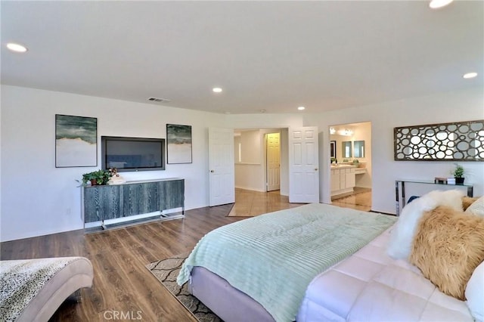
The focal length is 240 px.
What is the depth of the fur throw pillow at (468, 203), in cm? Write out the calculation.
Opposite edges: (463, 211), (478, 197)
True size ≈ 14.9 cm
Size in pixels = √((478 − 463)² + (211 − 197)²) = 21 px
Depth = focal length × true size ÷ size in pixels = 240 × 14.9 ÷ 21 = 170.3 cm
